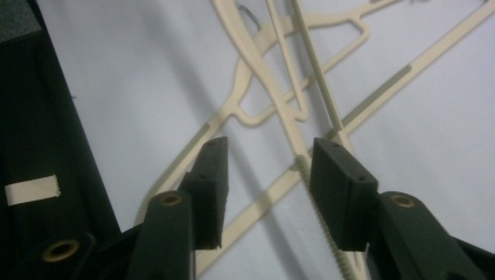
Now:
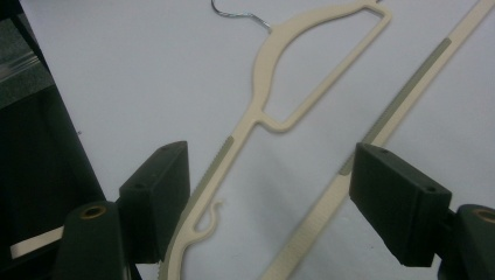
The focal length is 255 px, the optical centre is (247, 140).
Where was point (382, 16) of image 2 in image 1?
[361, 32]
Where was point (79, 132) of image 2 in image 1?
[74, 97]
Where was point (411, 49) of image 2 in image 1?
[378, 69]
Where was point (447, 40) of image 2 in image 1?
[409, 66]
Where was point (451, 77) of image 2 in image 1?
[402, 101]
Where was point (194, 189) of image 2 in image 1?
[170, 163]
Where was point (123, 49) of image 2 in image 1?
[120, 22]
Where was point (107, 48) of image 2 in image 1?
[105, 18]
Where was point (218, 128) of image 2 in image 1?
[198, 114]
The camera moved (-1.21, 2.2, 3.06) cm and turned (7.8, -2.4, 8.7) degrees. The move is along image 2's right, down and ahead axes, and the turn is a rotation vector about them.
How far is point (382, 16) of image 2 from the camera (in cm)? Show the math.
In image 1: (361, 32)
Lens distortion: small
Without the rotation = (361, 32) rotated by (-7.8, 2.4, -8.7) degrees = (353, 53)
Parallax in y = 53 − 16 = 37 px
Pixels from centre = 53 − 140 = -87 px
Depth = (focal length × move down − pixels from centre × move ahead) / parallax = (255 × 2.2 − (-87) × 3.06) / 37 = (561 − (-266.22)) / 37 = 827.22 / 37 = 22.4 cm
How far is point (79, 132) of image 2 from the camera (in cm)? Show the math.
In image 1: (74, 97)
Lens distortion: small
Without the rotation = (74, 97) rotated by (-7.8, 2.4, -8.7) degrees = (88, 158)
Parallax in y = 158 − 132 = 26 px
Pixels from centre = 158 − 140 = 18 px
Depth = (focal length × move down − pixels from centre × move ahead) / parallax = (255 × 2.2 − 18 × 3.06) / 26 = (561 − 55.08) / 26 = 505.92 / 26 = 19.5 cm
